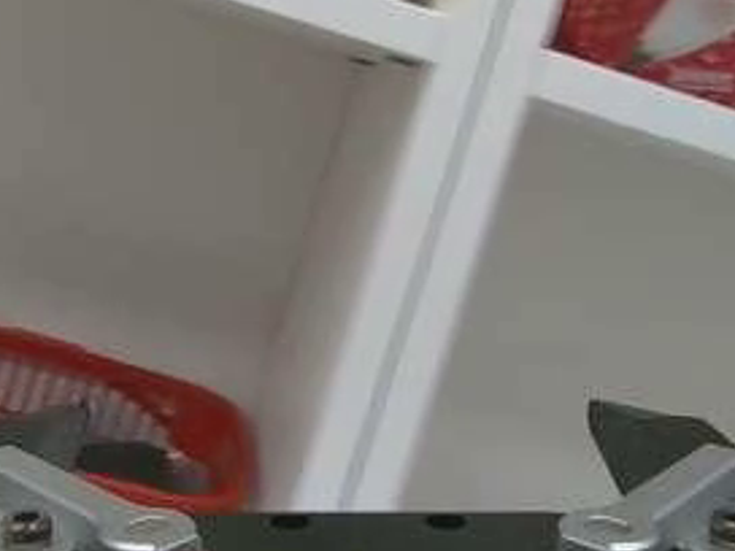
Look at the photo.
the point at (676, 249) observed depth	664 millimeters
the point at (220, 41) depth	602 millimeters
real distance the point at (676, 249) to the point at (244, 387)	278 millimeters
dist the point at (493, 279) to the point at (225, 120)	189 millimeters
